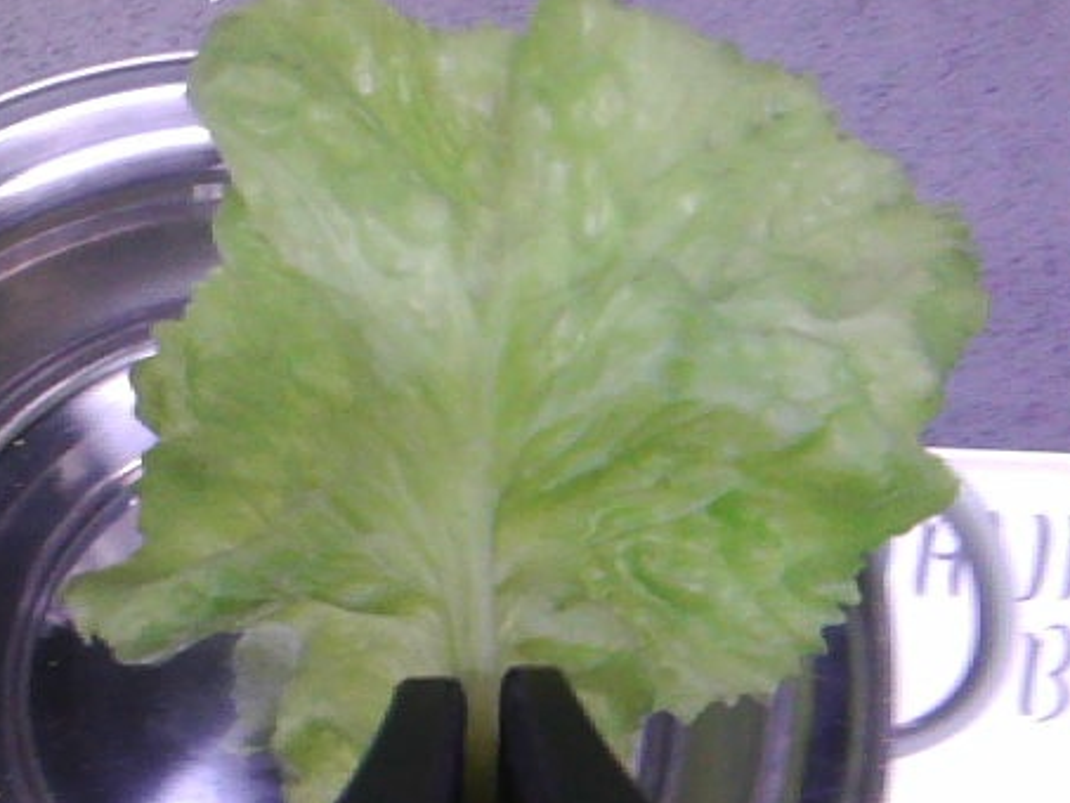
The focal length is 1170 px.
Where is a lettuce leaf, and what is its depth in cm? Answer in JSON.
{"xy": [525, 388], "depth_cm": 14.7}
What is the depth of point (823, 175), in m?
0.149
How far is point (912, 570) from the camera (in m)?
0.378
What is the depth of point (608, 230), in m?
0.153
